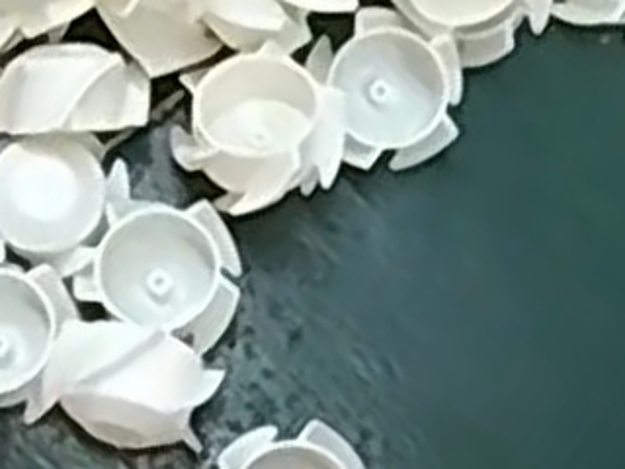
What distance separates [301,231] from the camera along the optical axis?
319 mm

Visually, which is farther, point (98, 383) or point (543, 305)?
point (543, 305)

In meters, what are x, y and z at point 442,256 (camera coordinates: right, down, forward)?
(0.027, 0.005, 0.318)

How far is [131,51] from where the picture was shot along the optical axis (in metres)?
0.305

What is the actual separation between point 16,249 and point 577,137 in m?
0.122

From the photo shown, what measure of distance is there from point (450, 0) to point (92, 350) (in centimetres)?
10.2

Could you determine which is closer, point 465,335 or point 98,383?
point 98,383

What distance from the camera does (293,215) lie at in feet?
1.048

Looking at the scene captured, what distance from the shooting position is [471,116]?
12.69 inches

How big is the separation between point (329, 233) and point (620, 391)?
67 millimetres

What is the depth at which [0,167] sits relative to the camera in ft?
0.989

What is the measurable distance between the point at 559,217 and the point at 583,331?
0.080 ft

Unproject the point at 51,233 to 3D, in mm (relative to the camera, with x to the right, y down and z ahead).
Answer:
(-53, 0, 300)

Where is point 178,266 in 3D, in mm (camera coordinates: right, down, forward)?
(-28, 7, 312)

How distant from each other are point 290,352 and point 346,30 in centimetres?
6.8

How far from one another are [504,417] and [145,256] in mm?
80

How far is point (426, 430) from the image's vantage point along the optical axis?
31.0cm

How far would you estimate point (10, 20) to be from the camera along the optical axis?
0.957 ft

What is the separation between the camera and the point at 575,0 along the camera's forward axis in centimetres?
32.6

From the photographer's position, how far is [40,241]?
30.0 cm
